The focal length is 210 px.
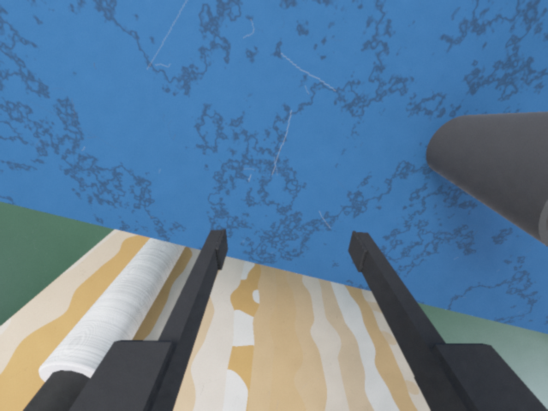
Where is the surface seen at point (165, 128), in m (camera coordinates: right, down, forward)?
(-0.084, -0.060, 0.161)

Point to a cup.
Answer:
(498, 164)

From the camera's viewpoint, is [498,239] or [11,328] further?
[11,328]

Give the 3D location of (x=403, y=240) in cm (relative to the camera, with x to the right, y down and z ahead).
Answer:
(13.5, 3.6, 21.4)

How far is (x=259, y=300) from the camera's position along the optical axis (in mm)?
583

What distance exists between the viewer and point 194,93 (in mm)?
150

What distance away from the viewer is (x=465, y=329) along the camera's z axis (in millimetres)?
1345

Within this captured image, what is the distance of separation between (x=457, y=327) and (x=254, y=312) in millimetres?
1552

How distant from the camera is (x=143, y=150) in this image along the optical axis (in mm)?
169

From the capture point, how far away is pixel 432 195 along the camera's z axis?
0.626 feet

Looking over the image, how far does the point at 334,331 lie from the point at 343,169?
0.56 meters

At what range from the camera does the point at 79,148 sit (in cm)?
16.7

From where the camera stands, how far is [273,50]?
0.14 meters

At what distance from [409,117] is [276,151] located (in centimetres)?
10.5

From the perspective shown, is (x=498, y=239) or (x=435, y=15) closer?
(x=435, y=15)

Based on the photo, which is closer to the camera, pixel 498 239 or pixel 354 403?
pixel 498 239

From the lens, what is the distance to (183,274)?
0.58 m

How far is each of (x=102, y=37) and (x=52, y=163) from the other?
112 mm
